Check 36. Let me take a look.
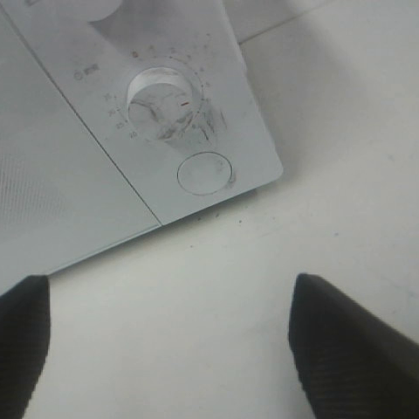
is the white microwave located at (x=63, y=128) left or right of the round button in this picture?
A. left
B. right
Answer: A
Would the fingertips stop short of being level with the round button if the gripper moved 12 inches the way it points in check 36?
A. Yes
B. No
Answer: B
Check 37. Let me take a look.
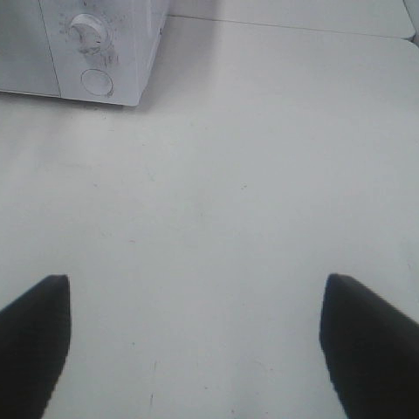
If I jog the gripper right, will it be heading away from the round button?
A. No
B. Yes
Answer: B
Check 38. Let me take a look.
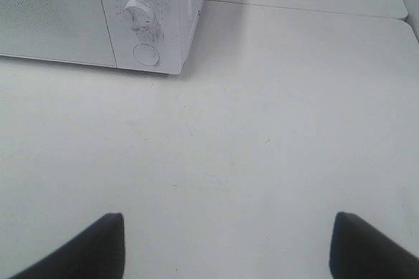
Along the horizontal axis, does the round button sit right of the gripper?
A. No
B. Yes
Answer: A
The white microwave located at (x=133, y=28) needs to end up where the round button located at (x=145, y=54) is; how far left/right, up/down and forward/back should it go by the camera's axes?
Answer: Right: 0.2 inches; down: 0.8 inches; forward: 2.0 inches.
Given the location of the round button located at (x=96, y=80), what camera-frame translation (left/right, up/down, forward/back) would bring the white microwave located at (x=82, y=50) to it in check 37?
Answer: Right: 0.1 inches; down: 0.7 inches; forward: 1.9 inches.
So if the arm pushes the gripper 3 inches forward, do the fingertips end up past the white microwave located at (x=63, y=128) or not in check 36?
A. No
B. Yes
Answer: A
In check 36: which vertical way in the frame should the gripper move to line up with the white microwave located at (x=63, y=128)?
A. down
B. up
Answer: B
